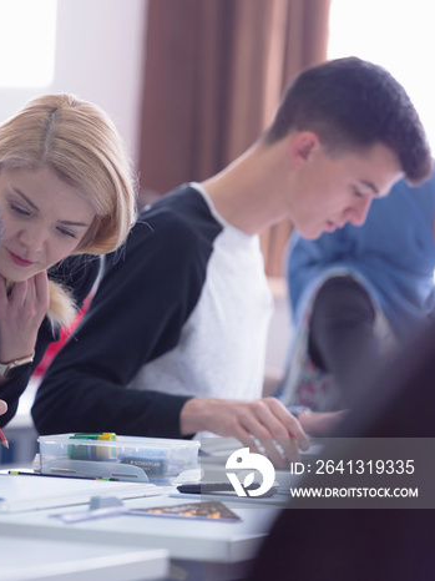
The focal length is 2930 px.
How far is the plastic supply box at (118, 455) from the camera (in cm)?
361.5
